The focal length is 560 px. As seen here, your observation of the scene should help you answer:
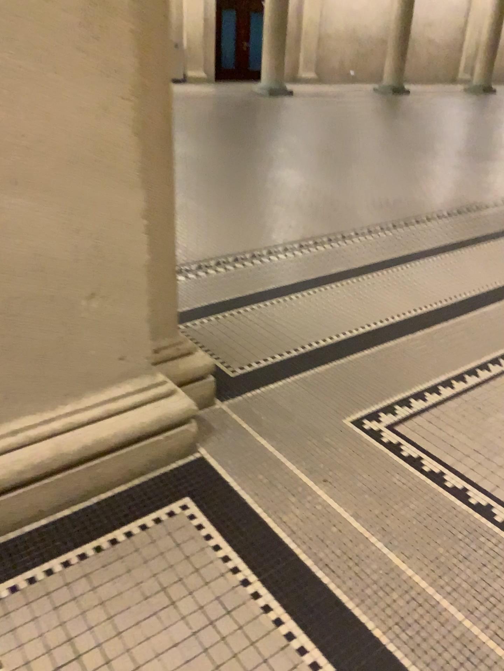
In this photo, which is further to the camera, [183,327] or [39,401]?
[183,327]

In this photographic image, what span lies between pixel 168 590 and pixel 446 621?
0.62 metres

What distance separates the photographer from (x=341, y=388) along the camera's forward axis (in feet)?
6.76

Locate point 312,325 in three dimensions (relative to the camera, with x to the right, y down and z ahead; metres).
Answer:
(0.28, -0.01, 2.51)

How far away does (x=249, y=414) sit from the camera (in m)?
1.88

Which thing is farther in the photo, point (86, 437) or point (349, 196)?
point (349, 196)

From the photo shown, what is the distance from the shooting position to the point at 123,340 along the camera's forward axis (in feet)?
4.90

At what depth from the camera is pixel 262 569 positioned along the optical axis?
1324mm

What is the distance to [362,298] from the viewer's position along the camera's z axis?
2.80m

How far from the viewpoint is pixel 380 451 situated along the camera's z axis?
174cm

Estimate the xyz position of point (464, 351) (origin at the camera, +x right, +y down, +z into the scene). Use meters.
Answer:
(0.89, 0.10, 2.34)

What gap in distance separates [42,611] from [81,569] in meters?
0.12

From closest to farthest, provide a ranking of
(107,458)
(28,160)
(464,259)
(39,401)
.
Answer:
(28,160)
(39,401)
(107,458)
(464,259)

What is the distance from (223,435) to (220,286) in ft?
4.03

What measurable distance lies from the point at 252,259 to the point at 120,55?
82.0 inches

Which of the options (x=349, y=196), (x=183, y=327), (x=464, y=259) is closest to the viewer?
(x=183, y=327)

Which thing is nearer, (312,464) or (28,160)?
(28,160)

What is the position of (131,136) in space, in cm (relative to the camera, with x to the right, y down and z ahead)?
(-28, -44, 129)

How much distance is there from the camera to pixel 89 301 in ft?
4.55

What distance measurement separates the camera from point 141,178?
1377mm

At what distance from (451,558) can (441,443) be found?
47cm

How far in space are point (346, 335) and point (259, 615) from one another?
4.62ft

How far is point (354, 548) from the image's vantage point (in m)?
1.40
